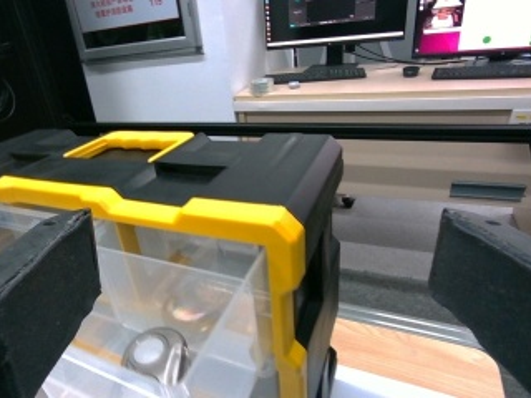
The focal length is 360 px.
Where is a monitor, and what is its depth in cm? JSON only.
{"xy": [336, 24], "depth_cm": 149.7}
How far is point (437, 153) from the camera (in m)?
1.268
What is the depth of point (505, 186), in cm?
122.3
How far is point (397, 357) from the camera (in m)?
0.482
